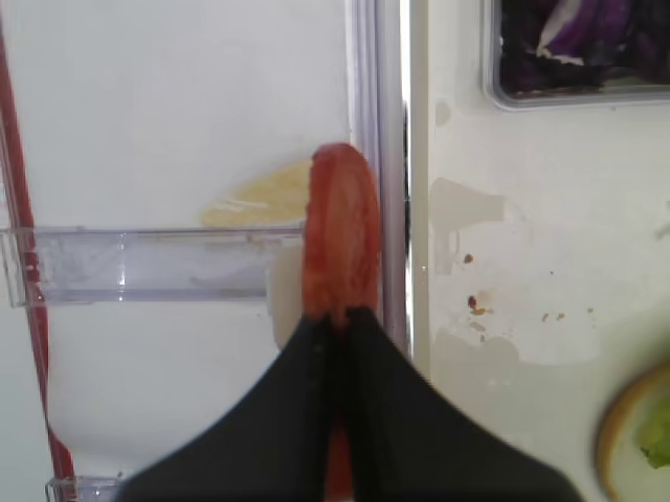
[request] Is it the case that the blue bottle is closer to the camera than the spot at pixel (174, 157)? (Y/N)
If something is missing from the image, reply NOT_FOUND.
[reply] NOT_FOUND
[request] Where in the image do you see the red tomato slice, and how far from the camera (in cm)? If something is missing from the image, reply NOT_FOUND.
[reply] (340, 224), 11.5 cm
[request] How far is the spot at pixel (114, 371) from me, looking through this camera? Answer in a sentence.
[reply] The depth is 25.8 cm.
